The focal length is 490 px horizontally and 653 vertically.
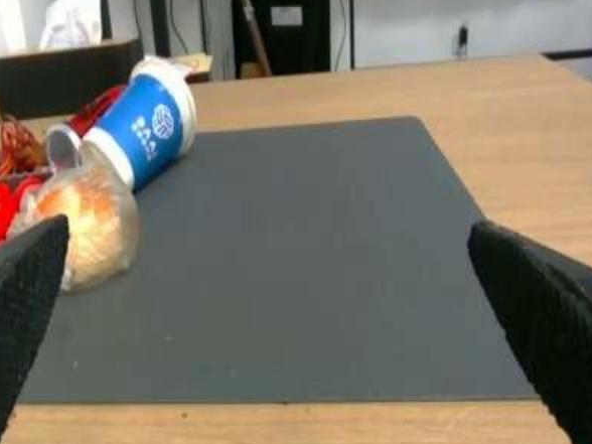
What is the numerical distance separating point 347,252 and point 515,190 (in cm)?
15.3

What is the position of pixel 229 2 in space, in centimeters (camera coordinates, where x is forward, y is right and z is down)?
(263.1, -37.2, -90.0)

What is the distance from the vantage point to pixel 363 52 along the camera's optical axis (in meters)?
2.864

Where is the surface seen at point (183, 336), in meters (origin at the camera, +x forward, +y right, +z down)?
(0.291, -0.069, 0.053)

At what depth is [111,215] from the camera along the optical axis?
34.1 cm

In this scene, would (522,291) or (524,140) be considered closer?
(522,291)

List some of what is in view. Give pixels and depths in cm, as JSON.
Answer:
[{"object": "dark grey mat", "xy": [303, 251], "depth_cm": 36.2}]

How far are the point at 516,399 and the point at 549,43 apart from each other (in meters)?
3.038

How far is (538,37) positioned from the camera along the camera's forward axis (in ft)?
9.436

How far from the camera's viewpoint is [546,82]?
2.133ft

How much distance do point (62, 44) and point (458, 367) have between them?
69.2 centimetres

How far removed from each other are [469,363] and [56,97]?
0.662 m

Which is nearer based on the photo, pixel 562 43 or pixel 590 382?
pixel 590 382

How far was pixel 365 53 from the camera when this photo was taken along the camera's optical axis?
2.863m

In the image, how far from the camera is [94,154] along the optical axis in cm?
43.1

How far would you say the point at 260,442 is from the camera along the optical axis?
0.230 m

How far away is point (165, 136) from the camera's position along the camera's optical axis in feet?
1.555

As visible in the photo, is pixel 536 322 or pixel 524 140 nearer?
pixel 536 322
